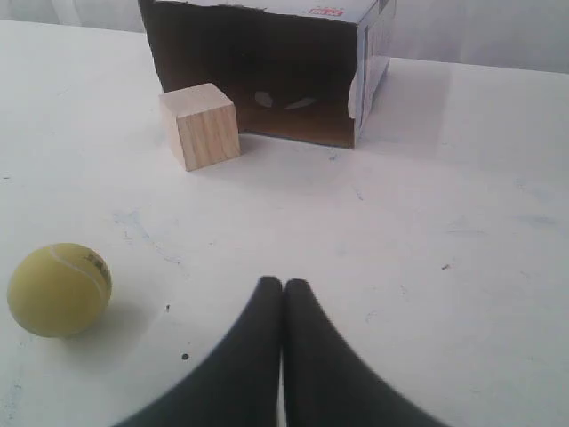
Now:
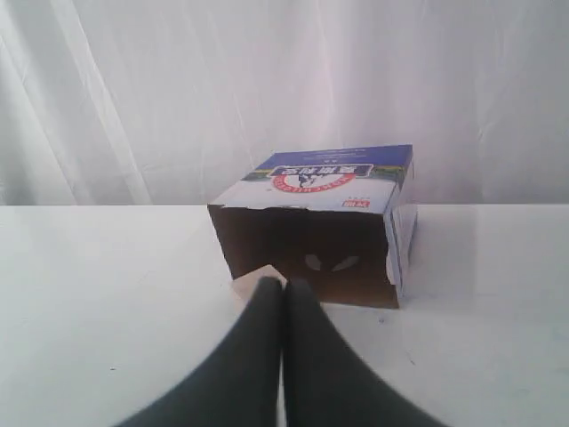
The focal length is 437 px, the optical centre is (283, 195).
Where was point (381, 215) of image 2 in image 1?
[355, 25]
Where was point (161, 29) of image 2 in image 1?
out of view
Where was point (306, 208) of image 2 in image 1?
[263, 10]
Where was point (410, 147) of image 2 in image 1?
out of view
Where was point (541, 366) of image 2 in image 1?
[499, 214]
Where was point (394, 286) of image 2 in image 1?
[353, 121]
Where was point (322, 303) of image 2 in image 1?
[267, 139]
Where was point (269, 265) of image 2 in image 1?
[211, 84]
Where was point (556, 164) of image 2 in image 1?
[546, 28]
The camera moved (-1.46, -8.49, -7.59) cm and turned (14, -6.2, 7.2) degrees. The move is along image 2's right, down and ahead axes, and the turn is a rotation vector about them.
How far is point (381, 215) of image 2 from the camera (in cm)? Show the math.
In image 1: (355, 25)
Lens distortion: small
Without the rotation = (355, 25) rotated by (-14, 6.2, -7.2) degrees = (384, 127)
Disparity in y = 127 - 215 = -88 px
Pixels from centre = 127 - 195 = -68 px
Depth = (focal length * move down - pixels from centre * move ahead) / disparity = (437 * (-8.49) - (-68) * (-7.59)) / (-88) = (-3710.13 - 516.12) / (-88) = -4226.25 / (-88) = 48.0 cm
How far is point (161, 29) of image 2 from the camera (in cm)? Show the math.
In image 1: out of view, so can't triangulate
Depth by eye ~ 89.6 cm
